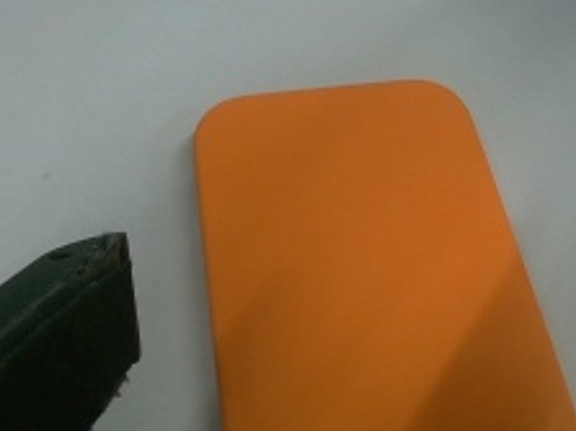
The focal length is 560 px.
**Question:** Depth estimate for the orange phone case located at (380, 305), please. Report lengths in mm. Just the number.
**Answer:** 126

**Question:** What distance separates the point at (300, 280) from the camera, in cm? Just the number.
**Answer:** 12.9

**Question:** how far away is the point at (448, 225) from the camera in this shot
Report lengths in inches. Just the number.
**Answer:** 5.3

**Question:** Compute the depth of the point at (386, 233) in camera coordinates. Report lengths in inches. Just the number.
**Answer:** 5.3

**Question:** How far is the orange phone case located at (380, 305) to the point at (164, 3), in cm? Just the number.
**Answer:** 11.9

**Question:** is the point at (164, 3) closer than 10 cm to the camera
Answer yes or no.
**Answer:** no

